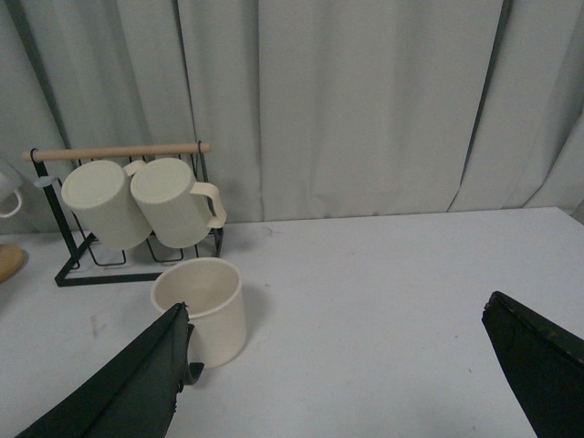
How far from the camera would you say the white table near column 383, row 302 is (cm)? 47.2
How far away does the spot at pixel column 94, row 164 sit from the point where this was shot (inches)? 17.5
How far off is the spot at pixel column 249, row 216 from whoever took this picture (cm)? 64.4
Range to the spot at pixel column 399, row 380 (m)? 0.372
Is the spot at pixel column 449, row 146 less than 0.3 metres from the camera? no
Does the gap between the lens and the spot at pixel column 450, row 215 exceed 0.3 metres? yes
